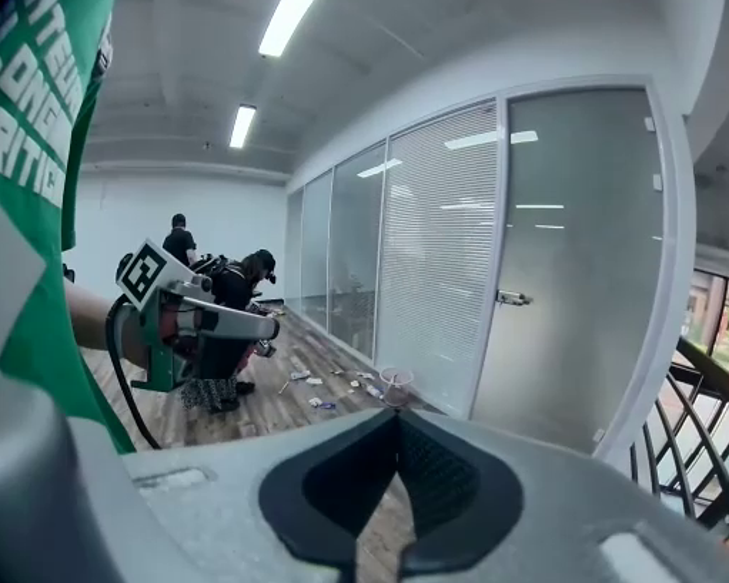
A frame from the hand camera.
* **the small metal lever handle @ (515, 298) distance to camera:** 108.2 centimeters.
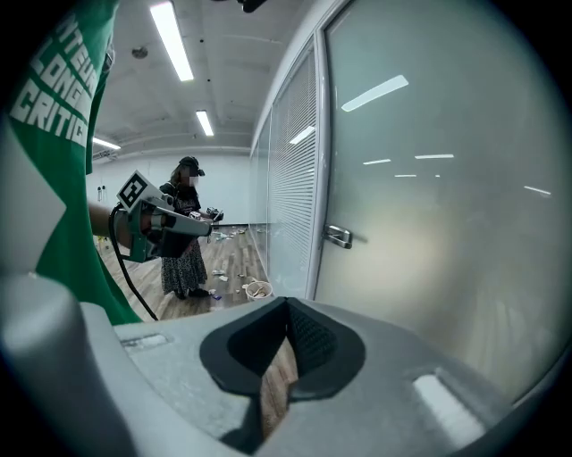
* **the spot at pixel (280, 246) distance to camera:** 127.2 centimeters.
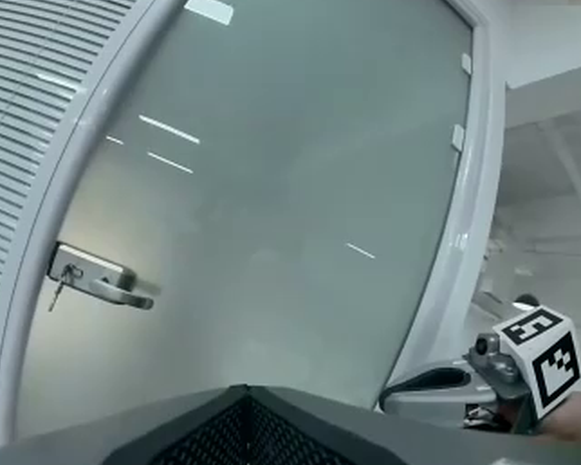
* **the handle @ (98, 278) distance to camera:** 43.0 centimeters.
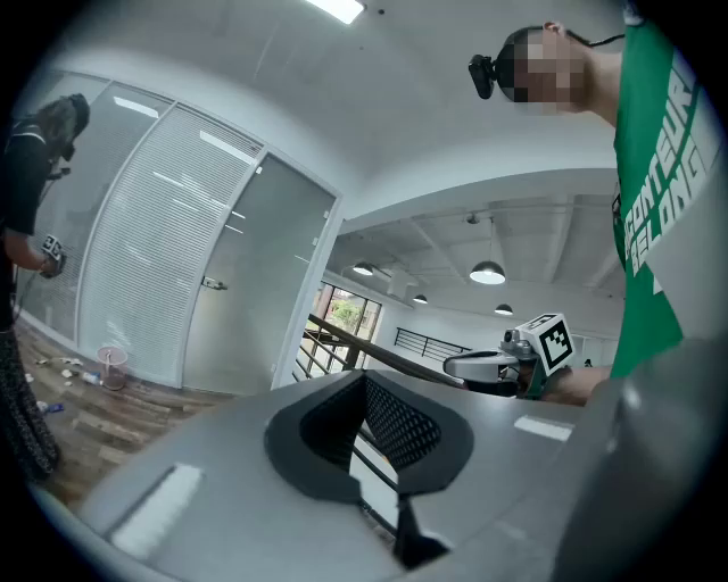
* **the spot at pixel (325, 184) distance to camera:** 167.4 centimeters.
